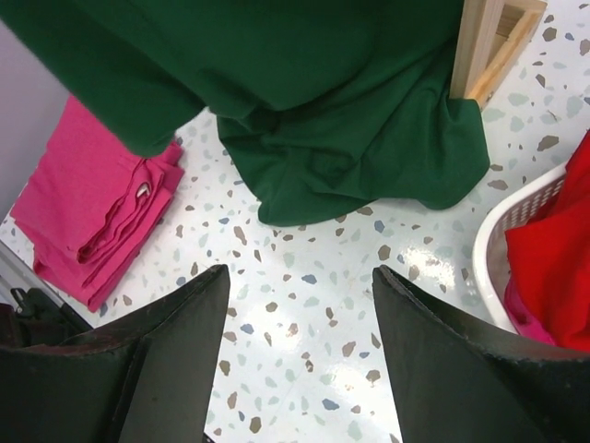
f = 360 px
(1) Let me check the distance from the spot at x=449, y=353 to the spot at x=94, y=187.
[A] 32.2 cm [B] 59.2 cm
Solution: [B]
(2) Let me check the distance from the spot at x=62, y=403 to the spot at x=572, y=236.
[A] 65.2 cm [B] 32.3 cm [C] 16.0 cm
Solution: [B]
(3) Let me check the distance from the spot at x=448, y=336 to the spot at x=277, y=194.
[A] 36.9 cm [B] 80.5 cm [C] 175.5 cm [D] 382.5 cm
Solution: [A]
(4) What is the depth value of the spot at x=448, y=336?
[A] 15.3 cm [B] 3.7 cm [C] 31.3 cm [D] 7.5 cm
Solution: [D]
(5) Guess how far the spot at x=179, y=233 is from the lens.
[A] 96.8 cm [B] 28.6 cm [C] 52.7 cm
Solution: [C]
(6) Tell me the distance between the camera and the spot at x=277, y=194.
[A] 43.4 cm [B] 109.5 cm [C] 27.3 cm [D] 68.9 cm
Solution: [A]
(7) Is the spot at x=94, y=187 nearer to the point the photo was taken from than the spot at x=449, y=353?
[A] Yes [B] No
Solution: [B]
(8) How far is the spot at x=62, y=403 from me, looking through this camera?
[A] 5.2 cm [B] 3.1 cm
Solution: [A]
